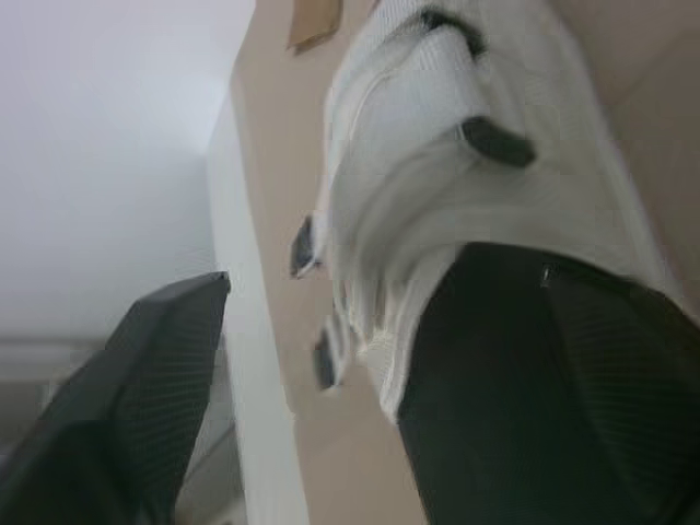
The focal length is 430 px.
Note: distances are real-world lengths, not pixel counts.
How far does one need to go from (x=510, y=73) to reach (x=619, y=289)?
7.7 centimetres

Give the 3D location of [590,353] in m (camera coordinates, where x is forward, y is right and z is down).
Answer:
(0.083, 0.046, 0.018)

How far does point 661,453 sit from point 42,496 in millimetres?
86

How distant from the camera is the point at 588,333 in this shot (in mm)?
83

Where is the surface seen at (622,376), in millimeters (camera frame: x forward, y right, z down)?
(73, 46, 20)

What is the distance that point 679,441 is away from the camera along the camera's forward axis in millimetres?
62

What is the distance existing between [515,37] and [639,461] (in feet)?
0.391

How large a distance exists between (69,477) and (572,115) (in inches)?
5.60

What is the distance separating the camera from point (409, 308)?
5.03 inches

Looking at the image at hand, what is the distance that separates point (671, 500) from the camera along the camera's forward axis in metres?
0.064

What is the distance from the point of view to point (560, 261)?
3.72 inches

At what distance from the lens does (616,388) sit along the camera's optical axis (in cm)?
7.5

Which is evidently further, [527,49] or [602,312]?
[527,49]

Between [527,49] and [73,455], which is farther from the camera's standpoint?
[527,49]

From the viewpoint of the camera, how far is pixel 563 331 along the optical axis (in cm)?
9.3

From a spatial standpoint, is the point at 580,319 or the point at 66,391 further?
the point at 580,319

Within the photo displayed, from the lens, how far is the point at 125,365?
6.0 centimetres

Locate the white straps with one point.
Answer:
[438,176]
